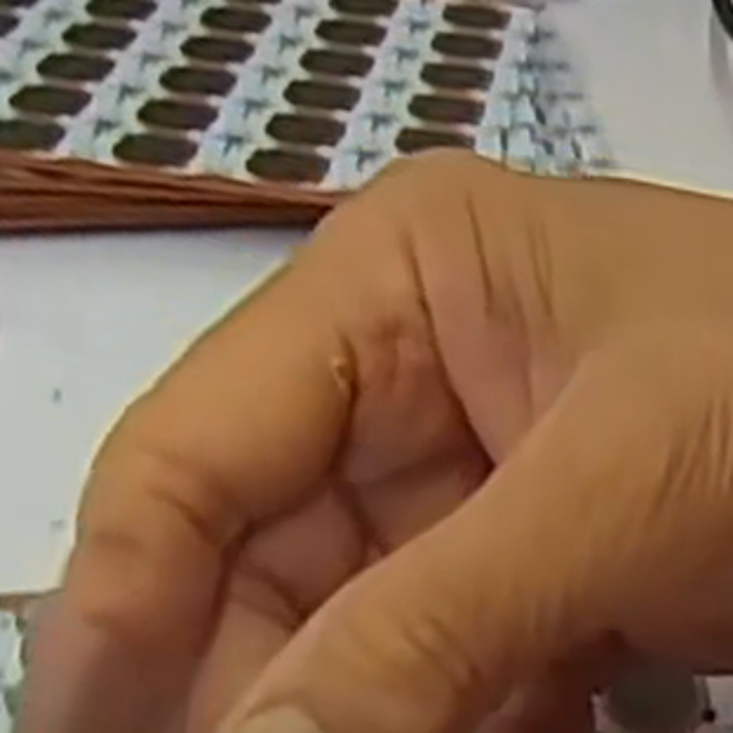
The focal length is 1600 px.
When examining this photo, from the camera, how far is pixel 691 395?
0.18 meters

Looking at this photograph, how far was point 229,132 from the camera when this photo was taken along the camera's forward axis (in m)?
0.37

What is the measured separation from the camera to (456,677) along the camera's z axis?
0.581 feet

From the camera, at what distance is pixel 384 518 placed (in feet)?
0.71

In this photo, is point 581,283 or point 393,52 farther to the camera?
point 393,52

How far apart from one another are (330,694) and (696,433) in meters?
0.05

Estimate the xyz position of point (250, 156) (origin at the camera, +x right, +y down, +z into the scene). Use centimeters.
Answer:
(-2.6, -4.7, 36.5)

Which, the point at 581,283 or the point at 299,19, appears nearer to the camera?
the point at 581,283

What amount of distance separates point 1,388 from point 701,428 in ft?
0.59

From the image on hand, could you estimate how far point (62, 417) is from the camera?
1.029ft

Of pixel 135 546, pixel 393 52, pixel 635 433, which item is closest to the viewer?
pixel 635 433

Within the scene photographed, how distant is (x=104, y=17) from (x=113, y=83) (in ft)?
0.12

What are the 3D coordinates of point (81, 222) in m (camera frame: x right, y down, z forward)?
(-0.061, -0.031, 0.356)

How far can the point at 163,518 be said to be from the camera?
0.20 meters

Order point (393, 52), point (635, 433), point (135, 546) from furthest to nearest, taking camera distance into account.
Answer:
point (393, 52)
point (135, 546)
point (635, 433)

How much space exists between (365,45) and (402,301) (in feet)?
0.73

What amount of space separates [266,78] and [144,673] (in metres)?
0.23

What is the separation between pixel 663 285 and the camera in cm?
18.7

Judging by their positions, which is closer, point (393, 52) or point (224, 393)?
point (224, 393)

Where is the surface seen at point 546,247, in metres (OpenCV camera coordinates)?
(0.022, -0.014, 0.196)

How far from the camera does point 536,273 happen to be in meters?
0.19

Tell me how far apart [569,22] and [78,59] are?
0.462 feet

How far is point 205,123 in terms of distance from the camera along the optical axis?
14.85 inches
